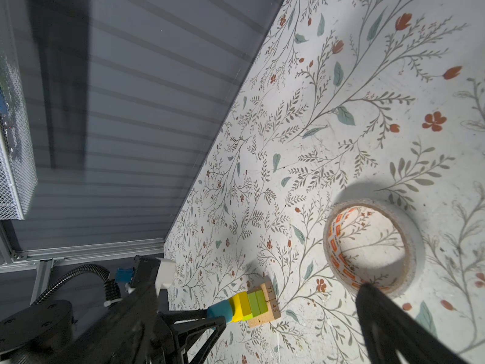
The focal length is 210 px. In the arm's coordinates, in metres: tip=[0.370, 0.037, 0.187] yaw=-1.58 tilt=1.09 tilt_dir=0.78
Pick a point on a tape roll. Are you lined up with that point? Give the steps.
Tape roll: at (372, 237)
Where the gripper would land if lowered vertically: (400, 255)
Gap right in the image ≈ -0.025 m
Gap up in the image ≈ 0.015 m
Image right, in the arm's axes = (cos(yaw), sin(yaw)) = (cos(-1.58), sin(-1.58)) = (-0.009, -1.000)
Image up, in the arm's axes = (-sin(yaw), cos(yaw)) = (1.000, -0.009)
Move = gap right × image right + gap up × image up = -0.025 × (-0.009, -1.000) + 0.015 × (1.000, -0.009) = (0.015, 0.025) m
Goal = tip + move = (0.370, 0.037) + (0.015, 0.025) = (0.385, 0.062) m
Distance to move = √(0.015² + 0.025²) = 0.029 m
Lined up (within 0.02 m)? 0.029 ≥ 0.02, so no
